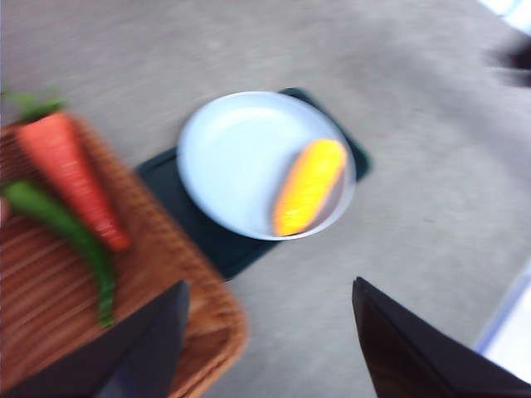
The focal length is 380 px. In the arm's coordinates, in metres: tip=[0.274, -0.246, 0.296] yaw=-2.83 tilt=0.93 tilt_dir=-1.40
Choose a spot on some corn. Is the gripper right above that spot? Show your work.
Corn: pixel (309, 186)
Spot straight below the gripper: (220, 385)
Error right in the image ≈ 0.083 m
Error up in the image ≈ 0.195 m
Image right, in the arm's axes = (cos(yaw), sin(yaw)) = (cos(-2.83), sin(-2.83)) = (-0.952, -0.307)
Image up, in the arm's axes = (-sin(yaw), cos(yaw)) = (0.307, -0.952)
Move = error right * image right + error up * image up = 0.083 * (-0.952, -0.307) + 0.195 * (0.307, -0.952) = (-0.019, -0.211) m
New position = tip + move = (0.274, -0.246) + (-0.019, -0.211) = (0.255, -0.457) m
Distance to move = sqrt((-0.019)^2 + (-0.211)^2) = 0.212 m
Lined up (within 0.02 m)? 0.212 >= 0.02, so no
